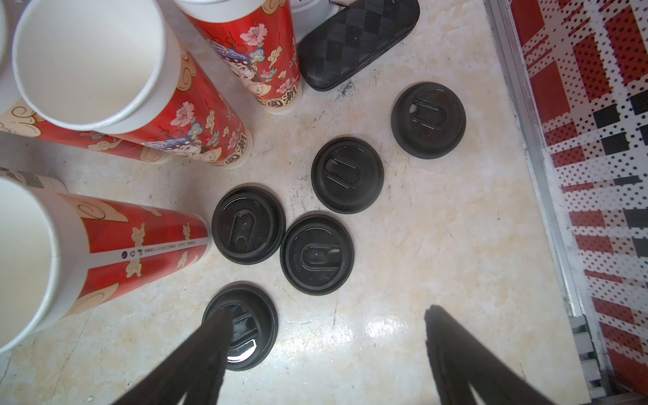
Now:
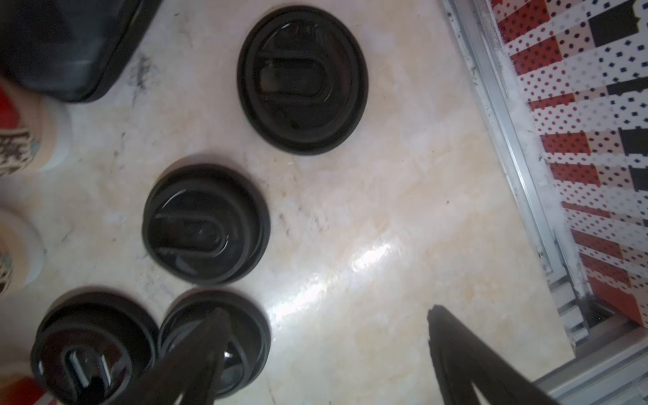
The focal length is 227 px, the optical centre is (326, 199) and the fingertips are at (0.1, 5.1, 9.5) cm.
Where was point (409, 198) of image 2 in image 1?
[472, 206]
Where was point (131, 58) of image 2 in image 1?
[346, 80]
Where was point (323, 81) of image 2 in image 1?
[442, 120]
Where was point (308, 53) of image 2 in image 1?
[440, 104]
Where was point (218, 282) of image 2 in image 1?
[336, 211]
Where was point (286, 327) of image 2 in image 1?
[365, 263]
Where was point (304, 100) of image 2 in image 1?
[428, 124]
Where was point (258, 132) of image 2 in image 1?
[394, 135]
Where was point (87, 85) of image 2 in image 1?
[327, 83]
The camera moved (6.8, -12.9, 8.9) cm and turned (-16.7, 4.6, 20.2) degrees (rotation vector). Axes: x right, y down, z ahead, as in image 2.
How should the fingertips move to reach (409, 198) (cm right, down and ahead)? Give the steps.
Same point in image 1: (472, 206)
Lens distortion: small
Without the rotation = (472, 206) rotated by (16.7, -4.6, -20.2) degrees = (438, 91)
Disparity in y = 91 - 198 = -107 px
Pixels from centre = 91 - 199 = -108 px
Depth = (focal length * move down - pixels from centre * move ahead) / disparity = (227 * (-12.9) - (-108) * 8.9) / (-107) = (-2928.3 - (-961.2)) / (-107) = -1967.1 / (-107) = 18.4 cm
Right of the camera = (x - centre x) * depth / focal length = (409 - 326) * 18.4 / 227 = 6.7 cm
Down from the camera = (y - centre y) * depth / focal length = (198 - 199) * 18.4 / 227 = -0.1 cm
From the fingertips = (right, down, depth) - fingertips = (6.7, -0.1, 18.4) - (0.1, 5.1, 9.5) = (6.6, -5.2, 8.9) cm
Between the fingers? no
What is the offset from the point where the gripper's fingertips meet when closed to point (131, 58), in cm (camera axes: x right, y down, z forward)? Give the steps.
Same point in image 1: (346, 80)
Lens distortion: small
Without the rotation = (346, 80) rotated by (16.7, -4.6, -20.2) degrees = (264, -18)
Disparity in x = 264 - 131 = 133 px
Pixels from centre = 264 - 326 = -62 px
Depth = (focal length * move right - pixels from centre * move ahead) / disparity = (227 * 6.8 - (-62) * 8.9) / 133 = (1543.6 - (-551.8)) / 133 = 2095.4 / 133 = 15.8 cm
Right of the camera ≈ -13.7 cm
Down from the camera ≈ -9.2 cm
From the fingertips = (right, down, depth) - fingertips = (-13.7, -9.2, 15.8) - (0.1, 5.1, 9.5) = (-13.8, -14.3, 6.3) cm
Between the fingers? no
